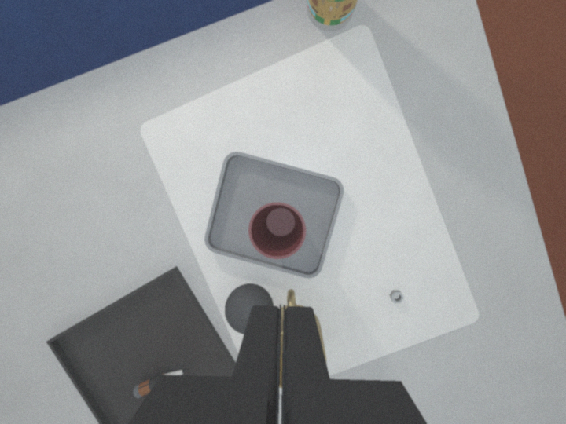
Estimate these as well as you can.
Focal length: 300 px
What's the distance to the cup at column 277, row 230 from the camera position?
~16.6 inches.
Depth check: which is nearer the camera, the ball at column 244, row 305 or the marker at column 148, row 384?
The ball.
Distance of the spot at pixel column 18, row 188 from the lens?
~17.4 inches.
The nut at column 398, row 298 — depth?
~16.8 inches.
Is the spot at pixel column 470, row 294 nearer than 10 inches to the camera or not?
No.
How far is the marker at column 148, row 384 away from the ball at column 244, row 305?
~8.3 inches.
